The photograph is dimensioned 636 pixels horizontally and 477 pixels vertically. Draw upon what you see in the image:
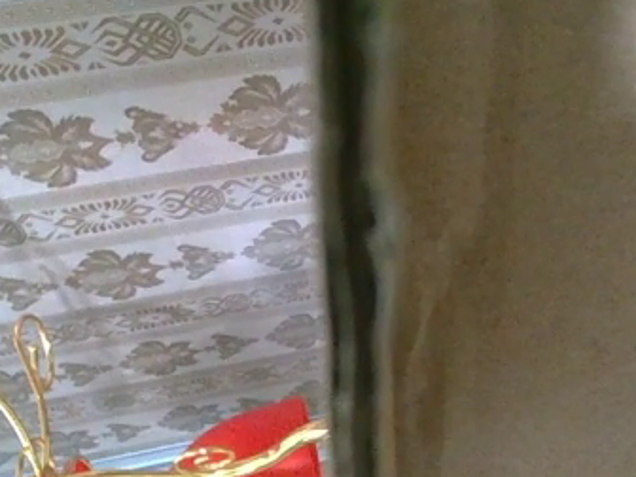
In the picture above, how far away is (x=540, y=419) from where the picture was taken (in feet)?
0.389

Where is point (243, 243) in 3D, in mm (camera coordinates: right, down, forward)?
(-56, 4, 567)

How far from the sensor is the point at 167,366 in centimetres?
70.4

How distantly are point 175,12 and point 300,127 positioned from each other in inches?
4.50

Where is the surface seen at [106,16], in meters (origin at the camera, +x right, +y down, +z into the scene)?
(-0.108, -0.114, 0.390)

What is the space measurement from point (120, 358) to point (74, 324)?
0.073 metres

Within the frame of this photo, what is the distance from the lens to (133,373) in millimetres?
702

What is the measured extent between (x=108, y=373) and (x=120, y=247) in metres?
0.198

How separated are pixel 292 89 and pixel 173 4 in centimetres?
9.0

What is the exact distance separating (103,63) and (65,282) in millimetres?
216

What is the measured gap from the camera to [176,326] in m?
0.649

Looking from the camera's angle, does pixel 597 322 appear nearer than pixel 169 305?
Yes

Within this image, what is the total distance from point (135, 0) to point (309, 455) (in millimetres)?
296

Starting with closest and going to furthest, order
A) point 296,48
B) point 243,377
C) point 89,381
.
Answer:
point 296,48, point 89,381, point 243,377

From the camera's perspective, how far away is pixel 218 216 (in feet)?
1.760

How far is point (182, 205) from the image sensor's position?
0.521 meters

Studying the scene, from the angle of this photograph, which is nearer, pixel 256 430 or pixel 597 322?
pixel 597 322

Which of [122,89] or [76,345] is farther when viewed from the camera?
[76,345]

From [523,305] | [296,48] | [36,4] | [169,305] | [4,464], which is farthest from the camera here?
[4,464]

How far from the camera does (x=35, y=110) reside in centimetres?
43.4

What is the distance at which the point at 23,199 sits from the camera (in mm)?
491

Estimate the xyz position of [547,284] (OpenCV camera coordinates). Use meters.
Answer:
(0.034, 0.007, 0.106)

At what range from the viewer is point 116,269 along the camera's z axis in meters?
0.568
